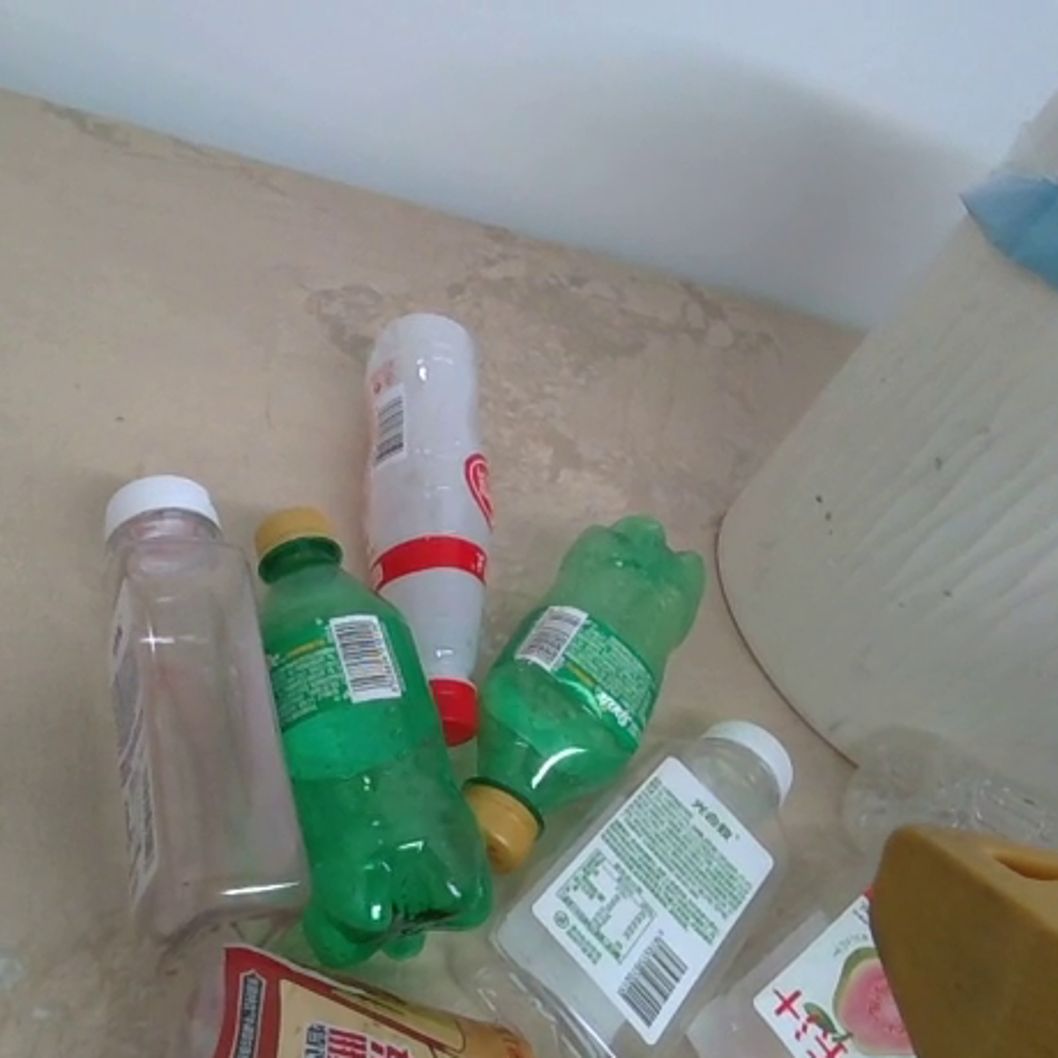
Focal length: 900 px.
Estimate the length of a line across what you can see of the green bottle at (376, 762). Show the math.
True span: about 12.6 cm
Edges: (349, 573), (405, 954)
Span in pixels = sqrt((405 - 349)^2 + (954 - 573)^2) = 385 px
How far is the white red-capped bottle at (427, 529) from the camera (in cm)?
37.6
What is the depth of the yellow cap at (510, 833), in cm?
29.2
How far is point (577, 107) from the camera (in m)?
0.604
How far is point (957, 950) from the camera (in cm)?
7.9
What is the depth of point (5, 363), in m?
0.394
